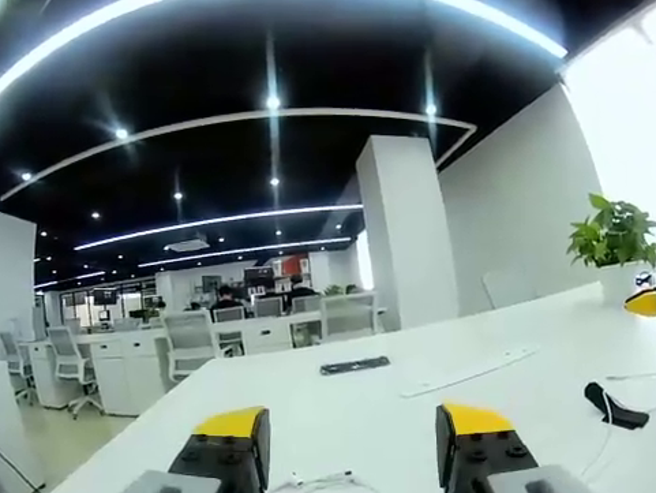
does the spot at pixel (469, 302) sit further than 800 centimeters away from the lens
Nope

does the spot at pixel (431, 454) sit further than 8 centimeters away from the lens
Yep

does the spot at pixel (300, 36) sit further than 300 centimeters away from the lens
Nope

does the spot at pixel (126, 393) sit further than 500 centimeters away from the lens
Nope

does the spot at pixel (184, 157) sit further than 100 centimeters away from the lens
Yep

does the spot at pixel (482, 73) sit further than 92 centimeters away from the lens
Yep

